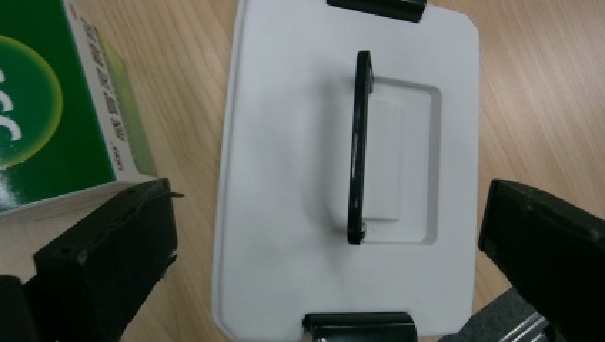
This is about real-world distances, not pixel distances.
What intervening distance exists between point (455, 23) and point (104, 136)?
0.763 feet

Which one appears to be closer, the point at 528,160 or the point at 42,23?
the point at 42,23

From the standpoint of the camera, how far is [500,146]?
25.7cm

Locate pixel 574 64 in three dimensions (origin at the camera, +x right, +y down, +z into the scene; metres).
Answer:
(0.248, -0.096, 0.280)

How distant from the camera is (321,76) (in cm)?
19.7

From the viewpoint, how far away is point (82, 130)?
12.4 centimetres

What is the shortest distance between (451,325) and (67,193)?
0.229m

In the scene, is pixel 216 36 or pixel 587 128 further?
pixel 587 128

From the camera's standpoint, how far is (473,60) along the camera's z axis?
0.223 m

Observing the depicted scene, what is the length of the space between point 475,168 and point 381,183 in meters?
0.072

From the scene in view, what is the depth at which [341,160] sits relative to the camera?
197 millimetres

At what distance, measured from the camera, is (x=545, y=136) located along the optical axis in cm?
26.8

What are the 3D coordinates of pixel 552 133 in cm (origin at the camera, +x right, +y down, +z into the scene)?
(22.1, -3.3, 27.0)

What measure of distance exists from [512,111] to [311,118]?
0.614 ft

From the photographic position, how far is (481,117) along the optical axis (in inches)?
10.04

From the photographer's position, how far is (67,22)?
12.5 cm

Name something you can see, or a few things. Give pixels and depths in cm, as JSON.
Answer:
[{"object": "lid", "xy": [286, 177], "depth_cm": 18.8}]

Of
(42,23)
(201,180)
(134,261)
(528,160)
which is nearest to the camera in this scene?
(134,261)
